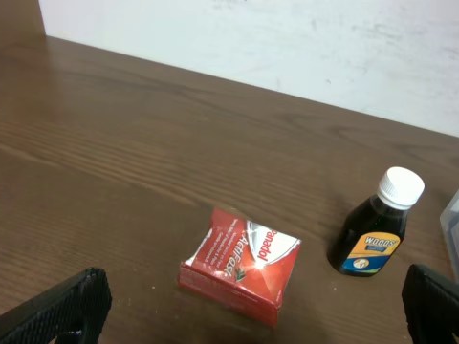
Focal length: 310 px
Suppose a robot must pull the small dark bottle at <371, 237>, not push it, so it ends up further off-centre in the image. Which side of the small dark bottle at <371, 237> should the gripper hold, left or right? Answer: Right
If held right in front of the wrist camera, which would block less of the view, the red box at <237, 270> or the white cap at <401, 185>? Answer: The white cap
